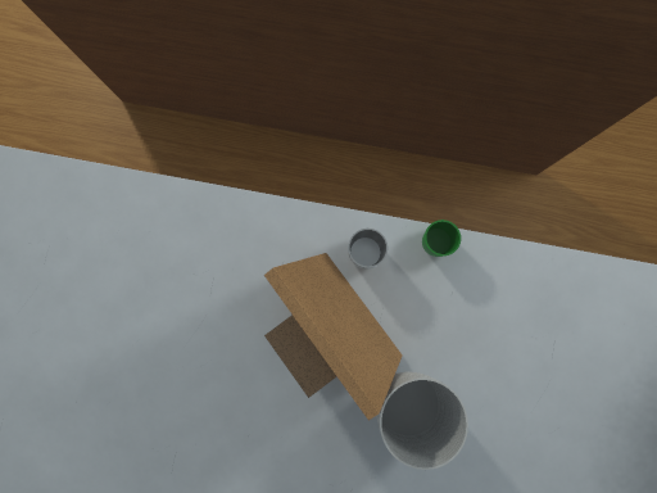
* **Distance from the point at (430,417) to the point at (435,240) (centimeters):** 23 cm
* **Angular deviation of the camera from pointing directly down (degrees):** 8°
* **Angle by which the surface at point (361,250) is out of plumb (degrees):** 90°
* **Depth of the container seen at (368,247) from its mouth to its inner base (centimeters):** 5 cm
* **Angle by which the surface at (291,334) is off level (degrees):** 0°
